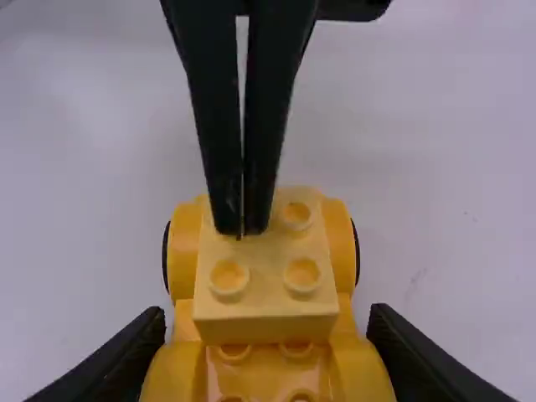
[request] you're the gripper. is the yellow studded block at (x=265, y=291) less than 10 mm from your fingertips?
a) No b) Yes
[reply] a
